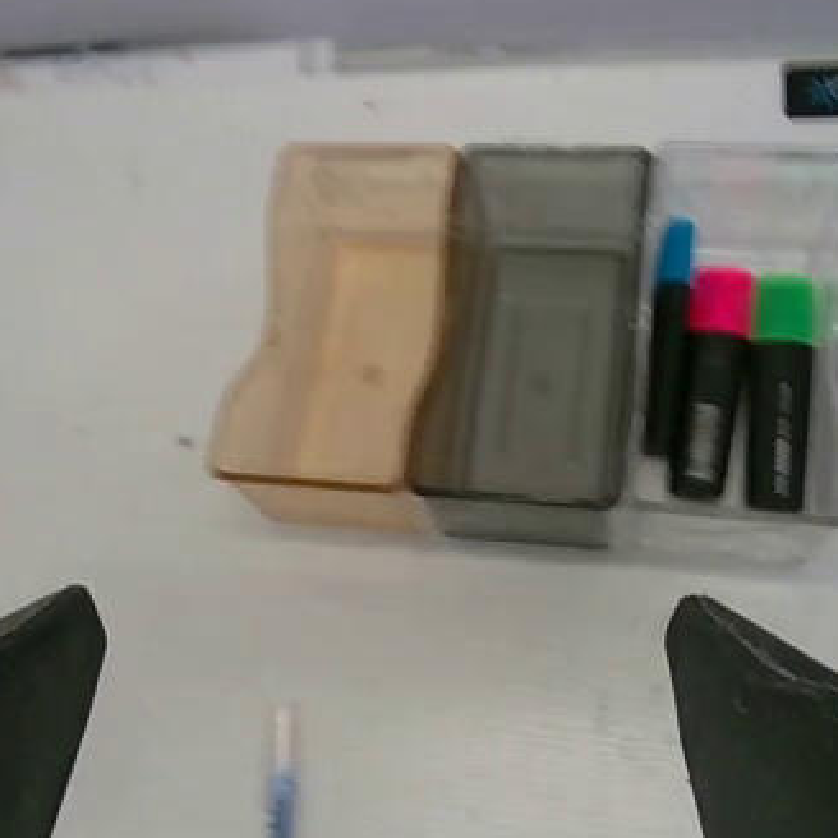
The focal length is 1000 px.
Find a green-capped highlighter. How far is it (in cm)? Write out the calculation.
Pixel: (785, 300)
Edges: (749, 390), (810, 395)
Size in pixels = √((810 - 749)² + (395 - 390)²) = 61 px
True size ≈ 2.5 cm
Distance from the camera = focal length × true size / size in pixels = 1000 × 2.5 / 61 = 41.0 cm
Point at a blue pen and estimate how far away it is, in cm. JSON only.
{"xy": [279, 813], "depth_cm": 40.8}
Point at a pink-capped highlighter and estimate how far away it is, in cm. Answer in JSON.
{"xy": [721, 295], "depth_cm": 43.3}
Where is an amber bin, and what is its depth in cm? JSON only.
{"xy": [312, 427], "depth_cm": 46.8}
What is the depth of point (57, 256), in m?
0.528
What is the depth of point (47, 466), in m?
0.485
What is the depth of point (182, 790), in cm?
42.0
